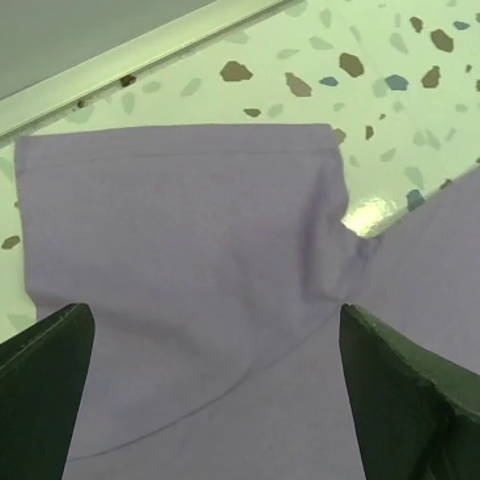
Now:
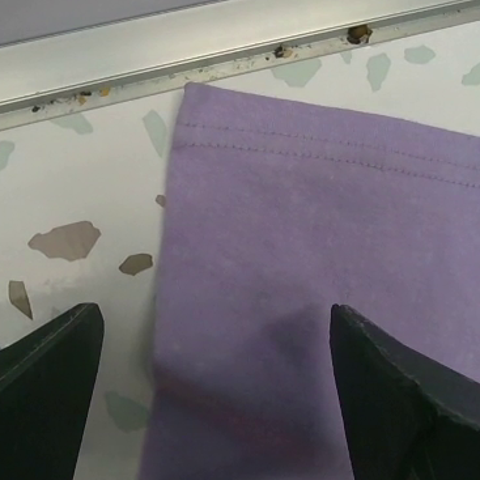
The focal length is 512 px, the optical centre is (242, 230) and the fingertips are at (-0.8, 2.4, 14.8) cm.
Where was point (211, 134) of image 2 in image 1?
[36, 162]
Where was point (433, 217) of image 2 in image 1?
[176, 176]
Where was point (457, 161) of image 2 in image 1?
[184, 141]
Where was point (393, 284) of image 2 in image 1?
[160, 217]
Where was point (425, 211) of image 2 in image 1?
[170, 174]
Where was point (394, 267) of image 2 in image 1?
[160, 208]
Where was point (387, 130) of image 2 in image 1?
[139, 134]
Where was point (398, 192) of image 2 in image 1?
[151, 168]
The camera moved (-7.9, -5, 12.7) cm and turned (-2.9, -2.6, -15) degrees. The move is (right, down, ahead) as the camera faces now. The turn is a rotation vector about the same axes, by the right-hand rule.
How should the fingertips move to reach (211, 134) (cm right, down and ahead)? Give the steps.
Same point in image 1: (36, 162)
Lens distortion: small
Corrected for the turn = (36, 162) rotated by (2.9, 2.6, 15) degrees = (88, 89)
Disparity in x = 88 - 211 = -123 px
Pixels from centre = 88 - 242 = -154 px
Depth = (focal length * move right - pixels from centre * move ahead) / disparity = (512 * (-7.9) - (-154) * 12.7) / (-123) = (-4044.8 - (-1955.8)) / (-123) = -2089 / (-123) = 17.0 cm
Right of the camera = (x - centre x) * depth / focal length = (211 - 242) * 17.0 / 512 = -1.0 cm
Down from the camera = (y - centre y) * depth / focal length = (134 - 230) * 17.0 / 512 = -3.2 cm
Offset = (right, down, depth) - fingertips = (-1.0, -3.2, 17.0) - (-0.8, 2.4, 14.8) = (-0.2, -5.6, 2.2) cm
Between the fingers? no
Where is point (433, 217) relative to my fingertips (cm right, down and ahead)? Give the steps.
Same point in image 1: (176, 176)
Lens distortion: small
Corrected for the turn = (176, 176) rotated by (2.9, 2.6, 15) degrees = (218, 138)
Disparity in x = 218 - 433 = -215 px
Pixels from centre = 218 - 242 = -24 px
Depth = (focal length * move right - pixels from centre * move ahead) / disparity = (512 * (-7.9) - (-24) * 12.7) / (-215) = (-4044.8 - (-304.8)) / (-215) = -3740 / (-215) = 17.4 cm
Right of the camera = (x - centre x) * depth / focal length = (433 - 242) * 17.4 / 512 = 6.5 cm
Down from the camera = (y - centre y) * depth / focal length = (217 - 230) * 17.4 / 512 = -0.4 cm
Offset = (right, down, depth) - fingertips = (6.5, -0.4, 17.4) - (-0.8, 2.4, 14.8) = (7.3, -2.8, 2.6) cm
Between the fingers? no
